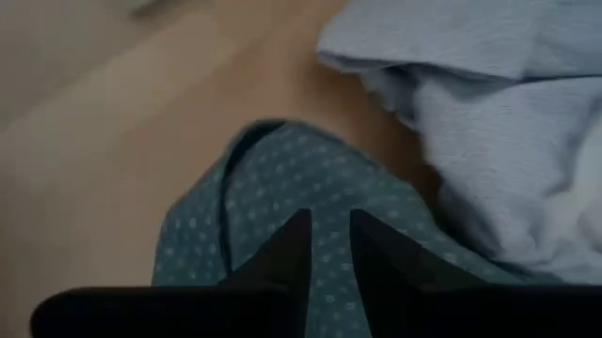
To put the teal garment at column 287, row 169 where the light blue garment at column 482, row 67 is, should it go right or left in the photo?
Right
With this view, which vertical direction should the gripper go to line up with the light blue garment at column 482, row 67?
Up
is the teal garment at column 287, row 169 down or up from the light blue garment at column 482, row 67 in the frame
Down
Does forward motion of 8cm put the gripper's fingertips on the near side of the point level with the teal garment at column 287, row 169?
Nope
